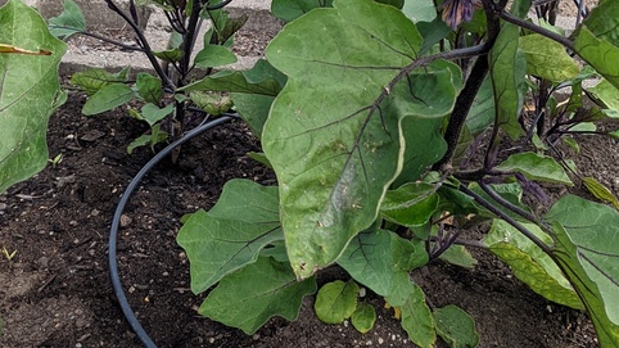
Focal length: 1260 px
[INFO] the large green leaf seen at (346, 120) longest visible dimension: 227 mm.
[INFO] object width the large green leaf seen at (346, 120): 139 mm.
